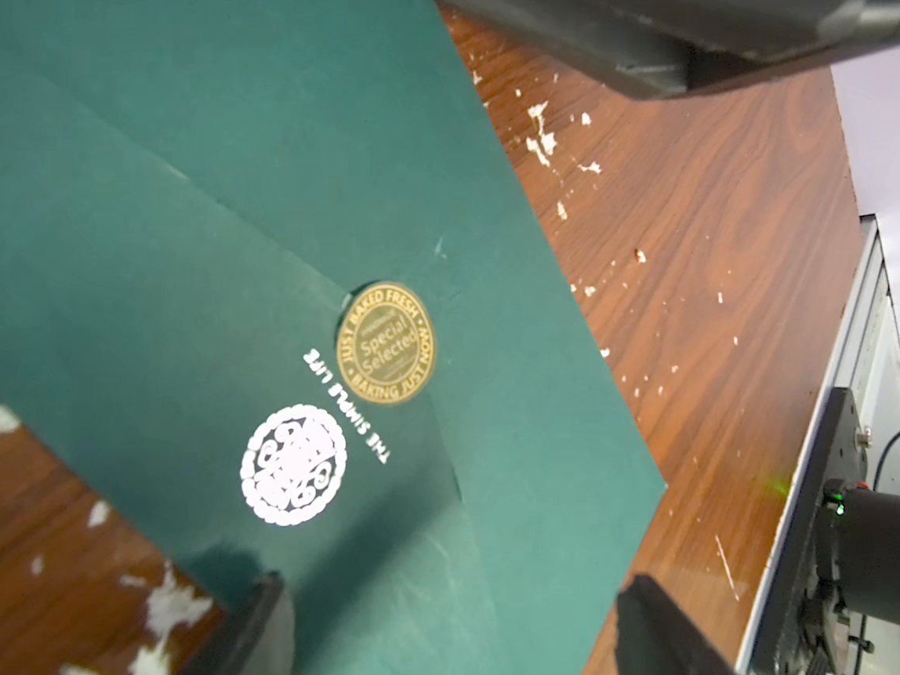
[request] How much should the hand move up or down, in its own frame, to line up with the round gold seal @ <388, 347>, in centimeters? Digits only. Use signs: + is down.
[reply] -2.4
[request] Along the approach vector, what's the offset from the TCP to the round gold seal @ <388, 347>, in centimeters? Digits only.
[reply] 3.5
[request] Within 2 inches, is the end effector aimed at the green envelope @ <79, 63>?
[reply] no
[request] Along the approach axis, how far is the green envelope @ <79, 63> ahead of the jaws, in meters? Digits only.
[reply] 0.024
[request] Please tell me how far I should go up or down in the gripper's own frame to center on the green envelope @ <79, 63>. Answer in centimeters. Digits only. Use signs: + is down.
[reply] -8.0
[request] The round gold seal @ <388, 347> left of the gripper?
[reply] yes
